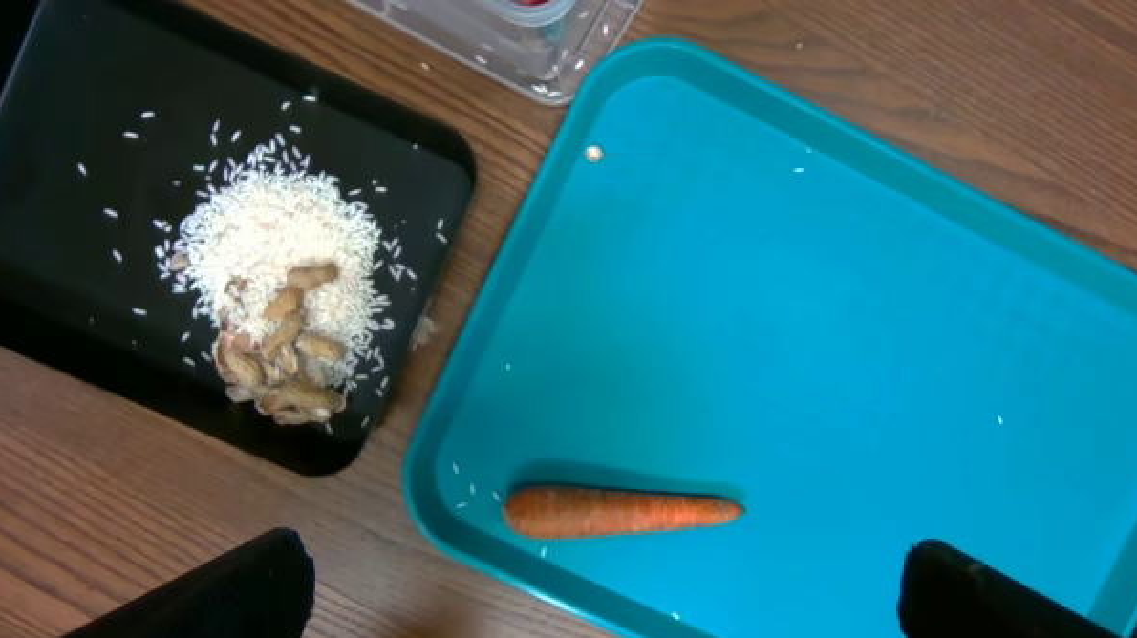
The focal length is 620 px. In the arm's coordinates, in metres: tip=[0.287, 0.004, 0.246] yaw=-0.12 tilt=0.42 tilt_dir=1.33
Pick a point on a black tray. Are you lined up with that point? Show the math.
Black tray: pixel (123, 58)
Where the gripper would land: (581, 388)
Offset right in the picture ≈ -0.245 m
Offset up in the picture ≈ 0.176 m
Picture right, in the arm's axes = (cos(yaw), sin(yaw)) = (cos(-0.12), sin(-0.12)) = (0.993, -0.120)
Picture up, in the arm's axes = (-sin(yaw), cos(yaw)) = (0.120, 0.993)
Move = offset right × picture right + offset up × picture up = -0.245 × (0.993, -0.120) + 0.176 × (0.120, 0.993) = (-0.222, 0.204) m
Goal = tip + move = (0.287, 0.004) + (-0.222, 0.204) = (0.065, 0.208) m
Length of the move = √((-0.222)² + 0.204²) = 0.301 m
Lined up (within 0.02 m)? 0.301 ≥ 0.02, so no
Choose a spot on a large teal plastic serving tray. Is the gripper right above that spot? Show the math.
Large teal plastic serving tray: pixel (782, 331)
Where the gripper would land: (581, 388)
Offset right in the picture ≈ 0.112 m
Offset up in the picture ≈ 0.033 m
Picture right, in the arm's axes = (cos(yaw), sin(yaw)) = (cos(-0.12), sin(-0.12)) = (0.993, -0.120)
Picture up, in the arm's axes = (-sin(yaw), cos(yaw)) = (0.120, 0.993)
Move = offset right × picture right + offset up × picture up = 0.112 × (0.993, -0.120) + 0.033 × (0.120, 0.993) = (0.115, 0.019) m
Goal = tip + move = (0.287, 0.004) + (0.115, 0.019) = (0.402, 0.023) m
Length of the move = √(0.115² + 0.019²) = 0.117 m
Lined up (within 0.02 m)? 0.117 ≥ 0.02, so no
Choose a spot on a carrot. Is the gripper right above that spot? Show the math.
Carrot: pixel (553, 512)
Where the gripper would land: (581, 388)
Offset right in the picture ≈ -0.016 m
Offset up in the picture ≈ -0.063 m
Picture right, in the arm's axes = (cos(yaw), sin(yaw)) = (cos(-0.12), sin(-0.12)) = (0.993, -0.120)
Picture up, in the arm's axes = (-sin(yaw), cos(yaw)) = (0.120, 0.993)
Move = offset right × picture right + offset up × picture up = -0.016 × (0.993, -0.120) + (-0.063) × (0.120, 0.993) = (-0.023, -0.061) m
Goal = tip + move = (0.287, 0.004) + (-0.023, -0.061) = (0.264, -0.057) m
Length of the move = √((-0.023)² + (-0.061)²) = 0.065 m
Lined up (within 0.02 m)? 0.065 ≥ 0.02, so no
